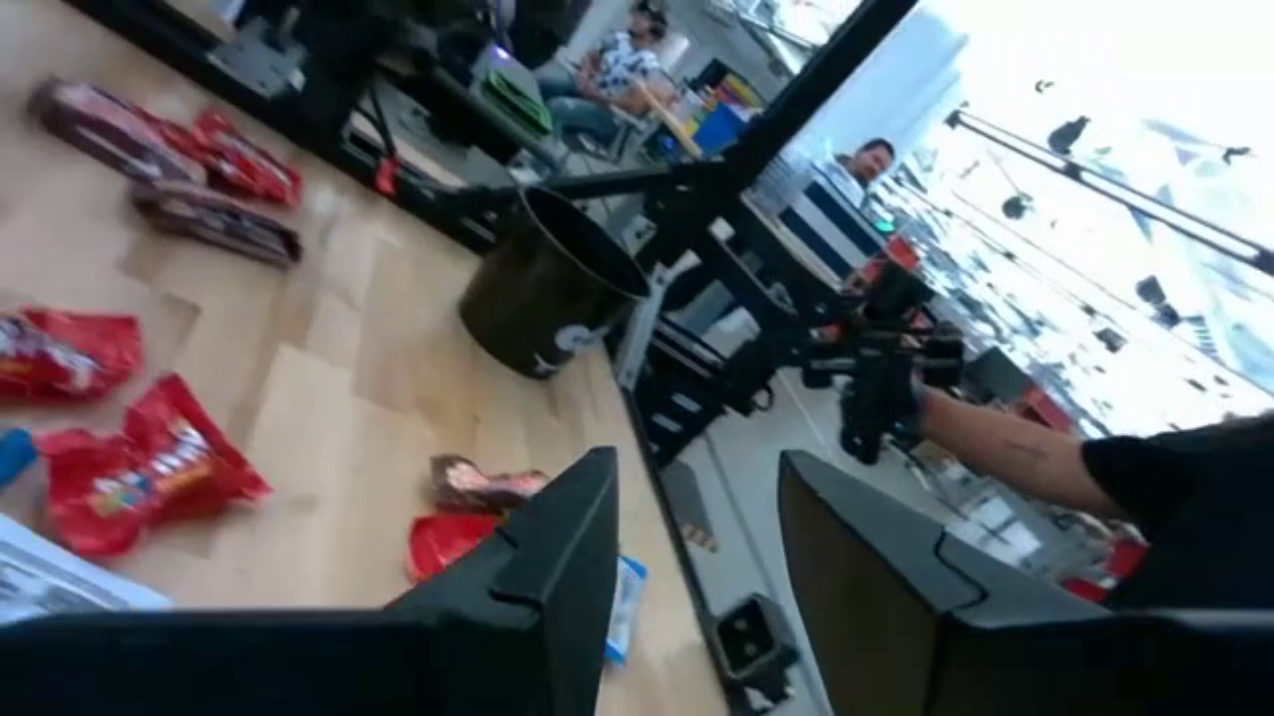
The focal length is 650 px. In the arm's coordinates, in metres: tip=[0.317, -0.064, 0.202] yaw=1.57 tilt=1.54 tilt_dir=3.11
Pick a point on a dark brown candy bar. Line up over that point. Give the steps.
Dark brown candy bar: pixel (192, 211)
Going straight down, the gripper lands: below the picture
Offset right in the picture ≈ -0.209 m
Offset up in the picture ≈ 0.287 m
Picture right, in the arm's axes = (cos(yaw), sin(yaw)) = (cos(1.57), sin(1.57)) = (0.001, 1.000)
Picture up, in the arm's axes = (-sin(yaw), cos(yaw)) = (-1.000, 0.001)
Move = offset right * picture right + offset up * picture up = -0.209 * (0.001, 1.000) + 0.287 * (-1.000, 0.001) = (-0.287, -0.209) m
Target = tip + move = (0.317, -0.064) + (-0.287, -0.209) = (0.030, -0.273) m
Distance to move = sqrt((-0.287)^2 + (-0.209)^2) = 0.355 m
Lined up before moving (within 0.02 m)? 0.355 >= 0.02, so no
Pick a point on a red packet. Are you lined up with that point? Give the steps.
Red packet: pixel (156, 474)
Going straight down, the gripper lands: below the picture
Offset right in the picture ≈ -0.103 m
Offset up in the picture ≈ 0.119 m
Picture right, in the arm's axes = (cos(yaw), sin(yaw)) = (cos(1.57), sin(1.57)) = (0.001, 1.000)
Picture up, in the arm's axes = (-sin(yaw), cos(yaw)) = (-1.000, 0.001)
Move = offset right * picture right + offset up * picture up = -0.103 * (0.001, 1.000) + 0.119 * (-1.000, 0.001) = (-0.119, -0.103) m
Target = tip + move = (0.317, -0.064) + (-0.119, -0.103) = (0.198, -0.167) m
Distance to move = sqrt((-0.119)^2 + (-0.103)^2) = 0.157 m
Lined up (within 0.02 m)? 0.157 >= 0.02, so no
